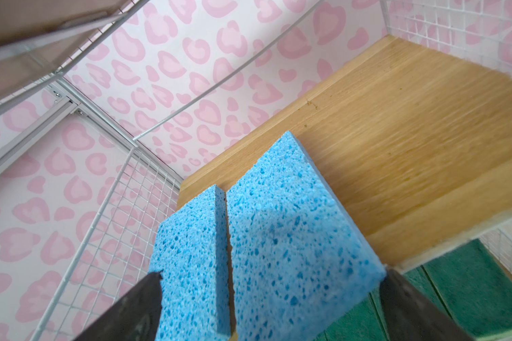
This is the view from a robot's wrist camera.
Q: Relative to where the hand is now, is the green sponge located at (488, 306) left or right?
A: Right, as far as I can tell.
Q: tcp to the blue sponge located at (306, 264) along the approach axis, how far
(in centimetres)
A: Approximately 1.9 centimetres.
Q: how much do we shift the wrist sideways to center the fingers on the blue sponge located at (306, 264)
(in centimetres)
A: From here, 2.0 centimetres to the right.
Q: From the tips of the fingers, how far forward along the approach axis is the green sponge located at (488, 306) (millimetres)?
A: About 80 millimetres, forward only.
